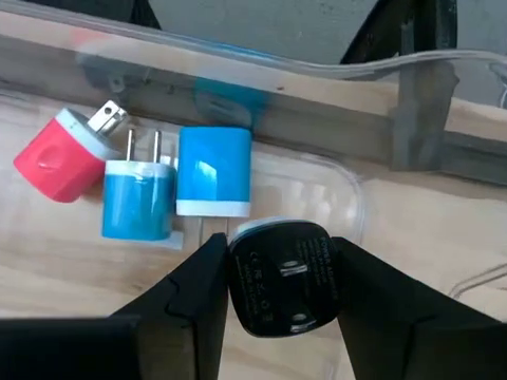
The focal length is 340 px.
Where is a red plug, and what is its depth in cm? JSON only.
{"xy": [59, 163], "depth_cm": 15.2}
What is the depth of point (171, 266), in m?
0.180
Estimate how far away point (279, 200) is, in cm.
18.1
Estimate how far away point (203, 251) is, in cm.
9.1
